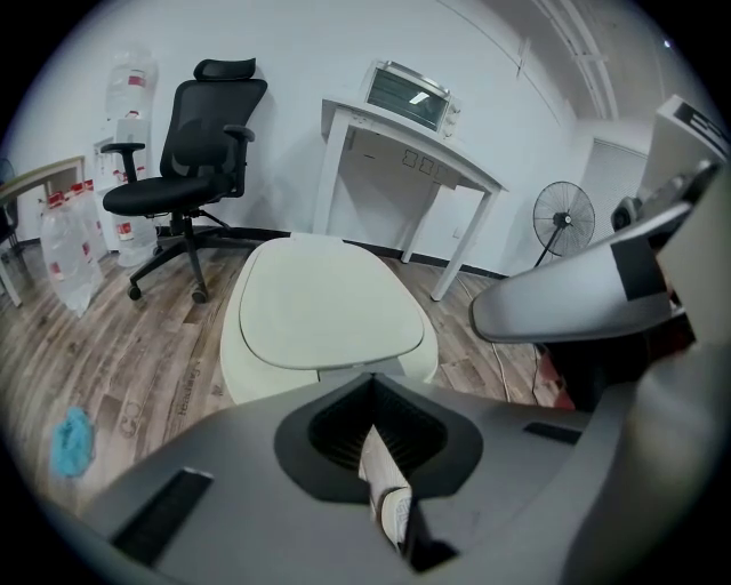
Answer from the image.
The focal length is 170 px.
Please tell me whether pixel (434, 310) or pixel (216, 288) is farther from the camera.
pixel (434, 310)
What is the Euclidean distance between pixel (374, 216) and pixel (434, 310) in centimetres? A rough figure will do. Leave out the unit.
76
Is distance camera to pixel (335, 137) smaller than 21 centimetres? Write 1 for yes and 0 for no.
0
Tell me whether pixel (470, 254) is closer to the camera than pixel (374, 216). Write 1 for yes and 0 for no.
0
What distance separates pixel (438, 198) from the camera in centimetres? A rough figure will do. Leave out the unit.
118
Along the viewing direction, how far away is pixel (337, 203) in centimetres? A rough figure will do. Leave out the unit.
105
